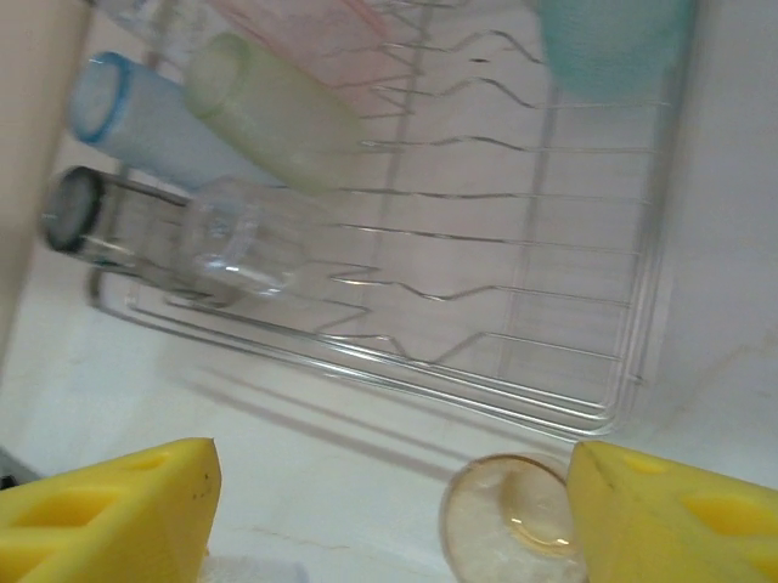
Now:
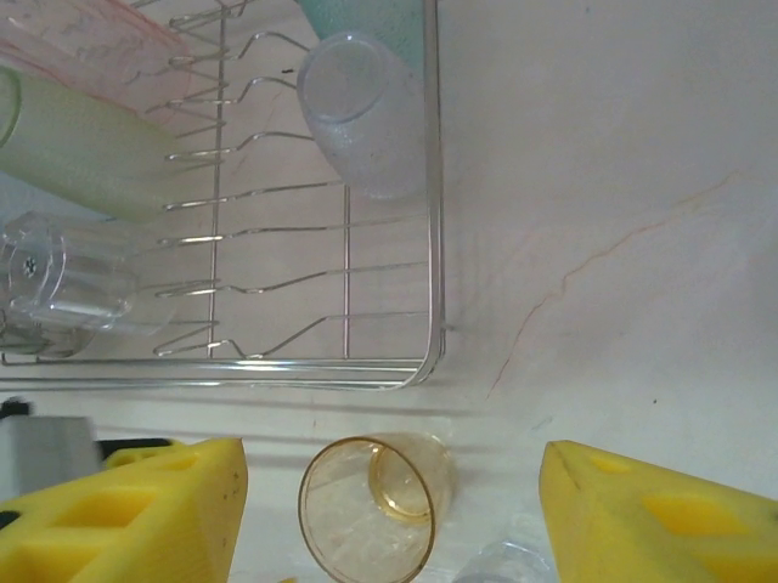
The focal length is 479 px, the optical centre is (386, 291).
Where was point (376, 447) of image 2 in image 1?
[511, 465]
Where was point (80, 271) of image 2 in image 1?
[263, 236]
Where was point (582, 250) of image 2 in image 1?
out of view
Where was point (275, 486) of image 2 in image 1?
[396, 476]
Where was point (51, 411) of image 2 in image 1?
[193, 353]
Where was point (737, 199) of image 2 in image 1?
out of view
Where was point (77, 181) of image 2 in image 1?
[272, 150]
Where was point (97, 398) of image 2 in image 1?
[236, 352]
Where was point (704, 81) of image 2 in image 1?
out of view
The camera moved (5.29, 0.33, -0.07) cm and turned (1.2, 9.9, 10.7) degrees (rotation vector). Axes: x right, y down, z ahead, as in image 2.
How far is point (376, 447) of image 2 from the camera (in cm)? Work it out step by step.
Same point in image 1: (511, 465)
Lens distortion: small
Corrected for the turn = (511, 465) rotated by (-1.2, -9.9, -10.7) degrees = (456, 452)
Shift in x = 456 - 376 = 80 px
Pixels from centre = 456 - 386 = 70 px
Depth = (focal length * move right - pixels from centre * move ahead) / shift = (479 * 5.29 - 70 * (-0.07)) / 80 = (2533.91 - (-4.9)) / 80 = 2538.81 / 80 = 31.7 cm
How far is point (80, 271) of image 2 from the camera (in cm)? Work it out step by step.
Same point in image 1: (263, 236)
Lens distortion: small
Corrected for the turn = (263, 236) rotated by (-1.2, -9.9, -10.7) degrees = (163, 276)
Shift in x = 163 - 80 = 83 px
Pixels from centre = 163 - 386 = -223 px
Depth = (focal length * move right - pixels from centre * move ahead) / shift = (479 * 5.29 - (-223) * (-0.07)) / 83 = (2533.91 - 15.61) / 83 = 2518.3 / 83 = 30.3 cm
